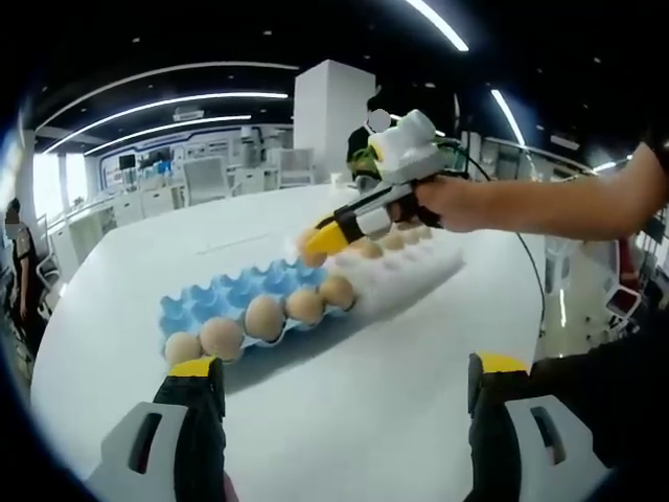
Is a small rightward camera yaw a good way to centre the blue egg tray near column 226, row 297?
no
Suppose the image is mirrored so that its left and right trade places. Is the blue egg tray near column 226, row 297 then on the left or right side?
right
